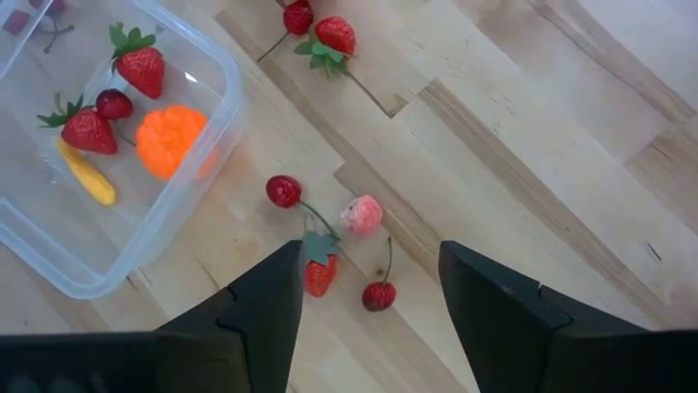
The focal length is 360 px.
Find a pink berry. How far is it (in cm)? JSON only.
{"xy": [17, 20], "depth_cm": 29.9}
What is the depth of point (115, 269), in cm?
20.0
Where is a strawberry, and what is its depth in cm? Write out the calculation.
Location: (139, 61)
Opposite edges: (134, 29), (142, 91)
Size in the image = √((142 - 134)² + (91 - 29)²) = 63 px
Physical size ≈ 4.6 cm
Depth = focal length × physical size / size in the image = 360 × 4.6 / 63 = 26.3 cm
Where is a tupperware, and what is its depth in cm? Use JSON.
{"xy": [83, 240], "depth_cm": 28.0}
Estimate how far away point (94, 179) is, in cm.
26.7
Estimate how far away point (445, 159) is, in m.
0.246
